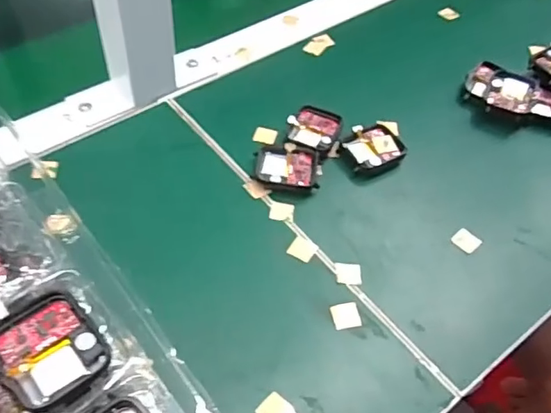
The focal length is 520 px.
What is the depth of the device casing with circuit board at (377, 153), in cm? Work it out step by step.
Edges: (352, 173), (398, 135)
True span: about 4.5 cm
Apparent span = sqrt((398 - 352)^2 + (173 - 135)^2) = 60 px
Distance = focal length * true span / apparent span = 520 * 4.5 / 60 = 39.0 cm
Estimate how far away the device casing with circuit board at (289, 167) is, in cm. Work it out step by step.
Edges: (253, 170), (317, 170)
True span: about 4.6 cm
Apparent span = 317 - 253 = 64 px
Distance = focal length * true span / apparent span = 520 * 4.6 / 64 = 37.4 cm
